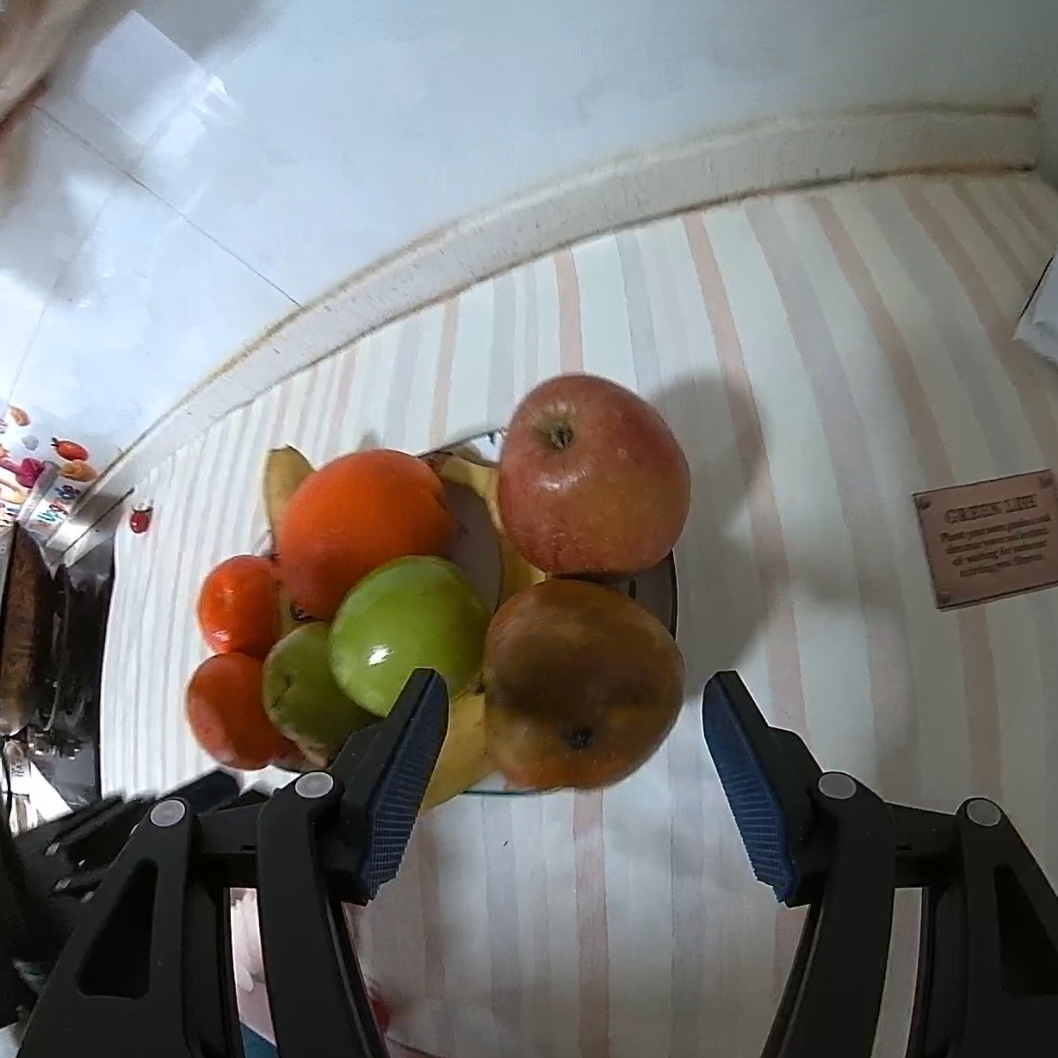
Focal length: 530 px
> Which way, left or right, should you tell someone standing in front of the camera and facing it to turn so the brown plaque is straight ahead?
Left
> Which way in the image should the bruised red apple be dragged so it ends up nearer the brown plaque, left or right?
Right
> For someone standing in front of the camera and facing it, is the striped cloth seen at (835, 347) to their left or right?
Left
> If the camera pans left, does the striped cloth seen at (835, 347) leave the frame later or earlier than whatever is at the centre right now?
Earlier
